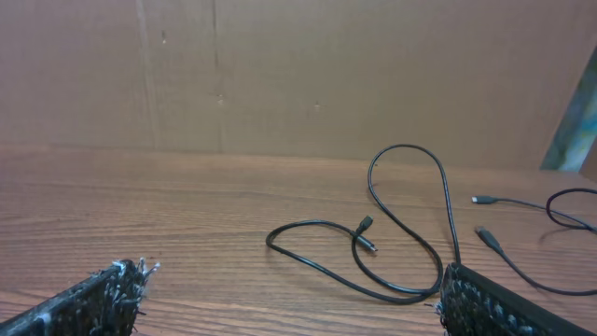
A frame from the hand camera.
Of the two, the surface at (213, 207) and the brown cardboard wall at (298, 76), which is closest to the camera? the surface at (213, 207)
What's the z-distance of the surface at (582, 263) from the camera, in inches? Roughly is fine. roughly 14 inches
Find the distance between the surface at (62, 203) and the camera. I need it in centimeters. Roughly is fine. roughly 46 centimeters
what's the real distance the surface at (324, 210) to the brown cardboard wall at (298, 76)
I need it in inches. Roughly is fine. roughly 11 inches
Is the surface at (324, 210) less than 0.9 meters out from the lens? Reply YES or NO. YES
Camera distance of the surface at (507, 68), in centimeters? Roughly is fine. roughly 55 centimeters
